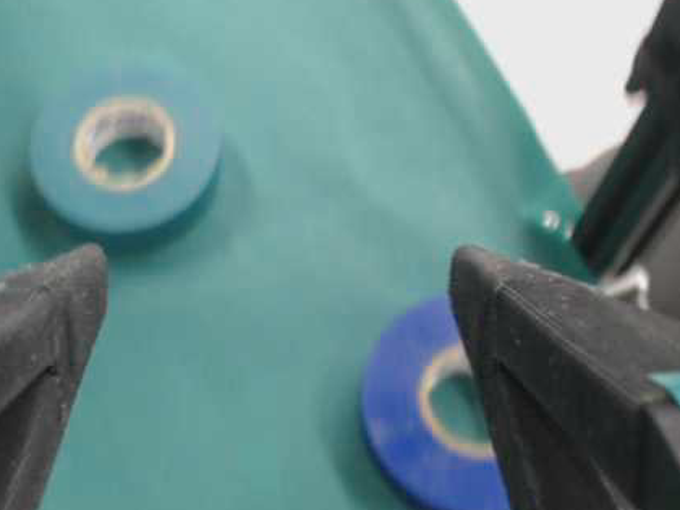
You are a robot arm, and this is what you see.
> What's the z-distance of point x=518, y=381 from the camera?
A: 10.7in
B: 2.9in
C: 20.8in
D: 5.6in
D
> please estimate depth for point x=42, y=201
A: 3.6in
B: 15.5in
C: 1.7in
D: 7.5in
B
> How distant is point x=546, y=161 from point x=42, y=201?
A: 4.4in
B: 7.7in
B
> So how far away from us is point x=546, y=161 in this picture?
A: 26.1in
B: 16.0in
B
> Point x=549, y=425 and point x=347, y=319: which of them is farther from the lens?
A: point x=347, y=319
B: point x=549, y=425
A
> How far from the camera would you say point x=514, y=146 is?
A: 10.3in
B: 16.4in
B
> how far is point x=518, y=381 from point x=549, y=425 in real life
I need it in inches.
0.3in
